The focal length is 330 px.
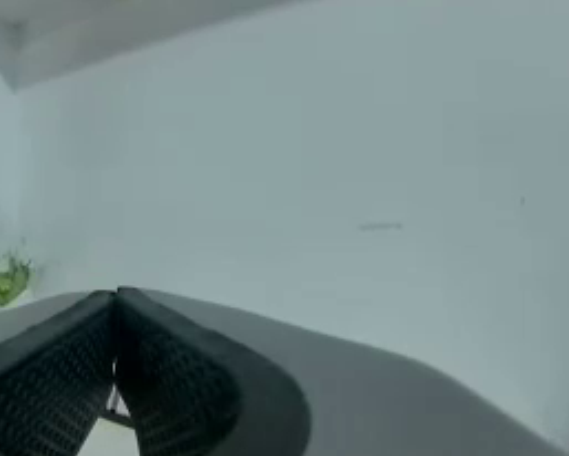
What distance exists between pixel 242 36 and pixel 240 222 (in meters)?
0.24

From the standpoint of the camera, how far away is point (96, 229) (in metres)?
0.45

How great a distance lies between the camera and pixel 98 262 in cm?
45.9

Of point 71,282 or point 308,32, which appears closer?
point 308,32

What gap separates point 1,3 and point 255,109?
48.5 centimetres

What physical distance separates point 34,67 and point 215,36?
35.1 cm

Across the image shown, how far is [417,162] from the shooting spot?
1.343 ft

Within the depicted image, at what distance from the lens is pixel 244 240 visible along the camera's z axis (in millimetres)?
436

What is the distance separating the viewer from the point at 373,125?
0.41 metres

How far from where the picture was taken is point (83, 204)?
0.45 metres

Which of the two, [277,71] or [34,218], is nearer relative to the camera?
[277,71]

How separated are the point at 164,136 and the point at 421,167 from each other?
0.32 metres

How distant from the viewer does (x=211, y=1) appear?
1.293 feet

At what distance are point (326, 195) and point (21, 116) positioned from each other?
1.719ft

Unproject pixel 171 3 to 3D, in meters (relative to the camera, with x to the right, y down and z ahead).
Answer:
(-0.140, -0.322, 0.397)

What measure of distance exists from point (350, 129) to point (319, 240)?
13.3cm

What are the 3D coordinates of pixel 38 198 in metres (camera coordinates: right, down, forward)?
(-0.397, -0.029, 0.458)

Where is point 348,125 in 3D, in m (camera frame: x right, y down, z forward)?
(0.080, -0.116, 0.409)

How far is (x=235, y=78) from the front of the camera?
1.343 feet

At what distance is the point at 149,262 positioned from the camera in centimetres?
45.2
